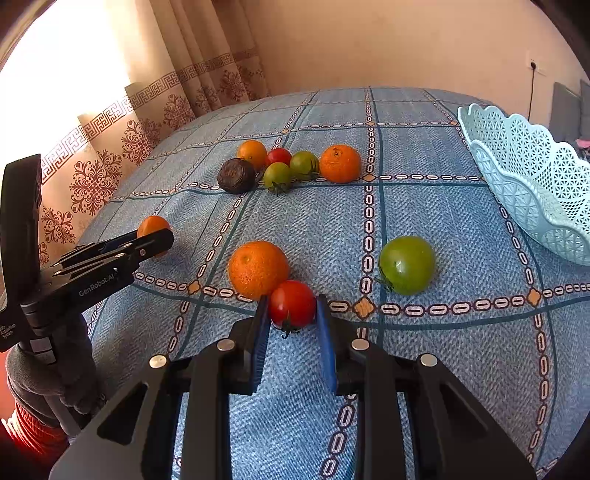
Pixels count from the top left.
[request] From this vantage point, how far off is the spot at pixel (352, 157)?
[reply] 18.5 centimeters.
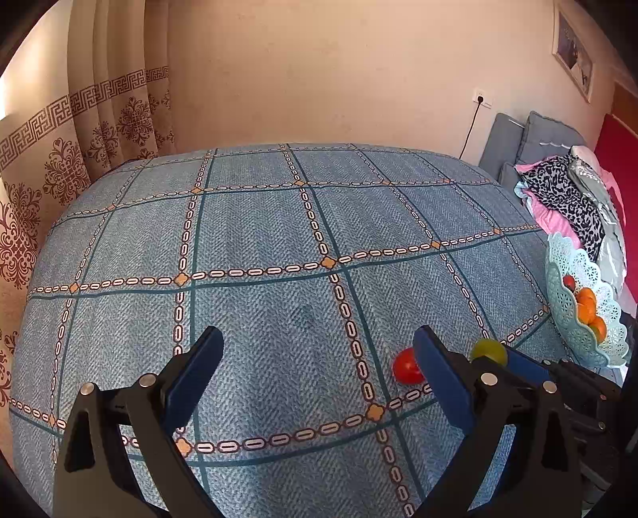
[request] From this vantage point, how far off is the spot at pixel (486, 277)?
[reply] 22.7 centimeters.
